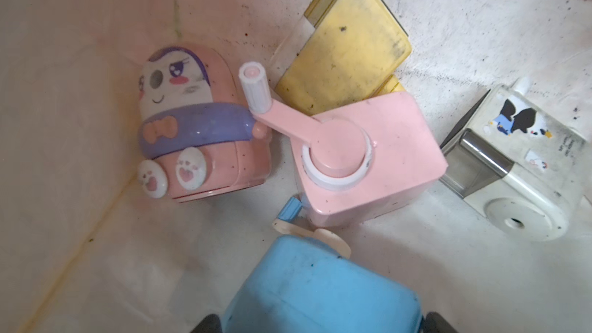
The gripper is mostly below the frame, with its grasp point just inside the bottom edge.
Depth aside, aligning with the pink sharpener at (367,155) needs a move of 0.9 inches to the right and 1.8 inches up.
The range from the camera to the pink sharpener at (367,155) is 5.0 inches.
